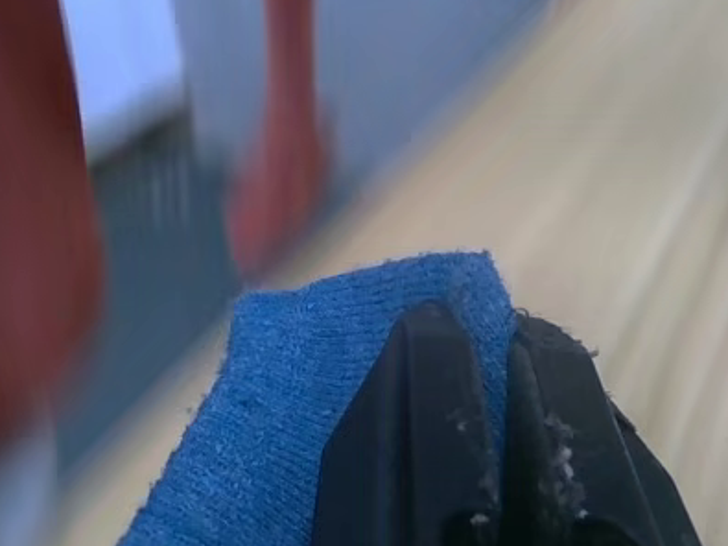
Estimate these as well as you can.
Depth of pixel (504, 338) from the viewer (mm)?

~92 mm

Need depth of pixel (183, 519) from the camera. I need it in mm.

~89 mm

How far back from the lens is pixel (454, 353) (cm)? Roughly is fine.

~8 cm

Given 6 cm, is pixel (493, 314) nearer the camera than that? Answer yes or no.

No

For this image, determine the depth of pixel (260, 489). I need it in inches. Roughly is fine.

~4 in

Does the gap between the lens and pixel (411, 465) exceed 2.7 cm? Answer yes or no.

Yes

